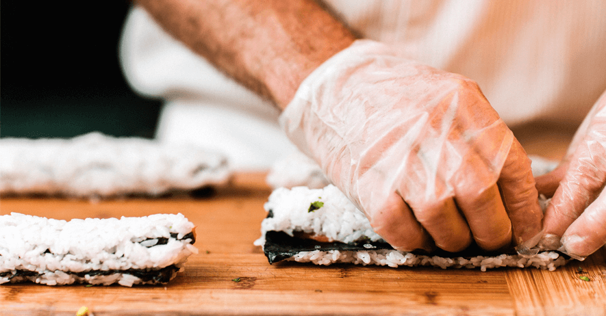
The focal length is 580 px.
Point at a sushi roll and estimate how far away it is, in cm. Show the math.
Location: (356, 237)
Endpoints: (263, 220), (561, 264)
Size in the image = √((561 − 263)² + (264 − 220)²) = 301 px
Real size ≈ 18.8 cm
Depth = focal length × real size / size in the image = 580 × 18.8 / 301 = 36.2 cm
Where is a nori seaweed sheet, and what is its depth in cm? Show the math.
Location: (300, 245)
Endpoints: (265, 245), (569, 257)
Size in the image = √((569 − 265)² + (257 − 245)²) = 304 px
Real size ≈ 18.6 cm
Depth = focal length × real size / size in the image = 580 × 18.6 / 304 = 35.5 cm
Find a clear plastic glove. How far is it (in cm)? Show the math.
Location: (415, 151)
Endpoints: (307, 79), (537, 233)
Size in the image = √((537 − 307)² + (233 − 79)²) = 277 px
Real size ≈ 15.5 cm
Depth = focal length × real size / size in the image = 580 × 15.5 / 277 = 32.5 cm
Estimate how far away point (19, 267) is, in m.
0.321
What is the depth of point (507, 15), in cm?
47.4
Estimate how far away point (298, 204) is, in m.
0.366
